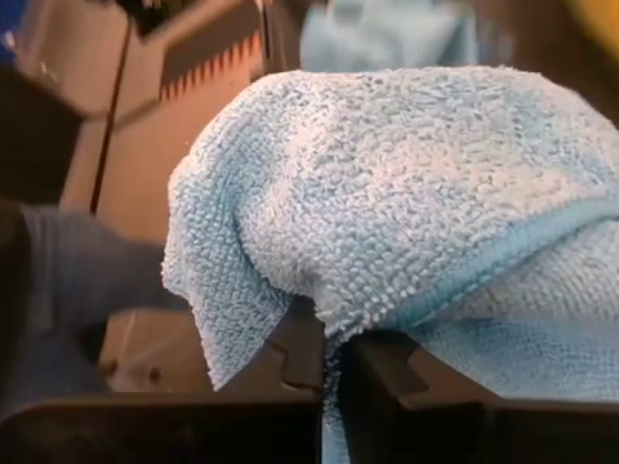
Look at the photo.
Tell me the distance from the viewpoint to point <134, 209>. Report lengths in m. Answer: The camera is 1.963 meters from point <134, 209>.
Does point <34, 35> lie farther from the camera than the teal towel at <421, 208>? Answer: yes
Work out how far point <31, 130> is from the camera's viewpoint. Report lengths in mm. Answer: Depth: 2278 millimeters.
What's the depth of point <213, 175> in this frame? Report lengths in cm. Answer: 10.1 centimeters, roughly.
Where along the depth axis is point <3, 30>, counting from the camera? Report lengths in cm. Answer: 312.6 centimeters or so.
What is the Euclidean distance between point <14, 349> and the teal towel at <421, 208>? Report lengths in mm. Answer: My estimate is 723 millimeters.
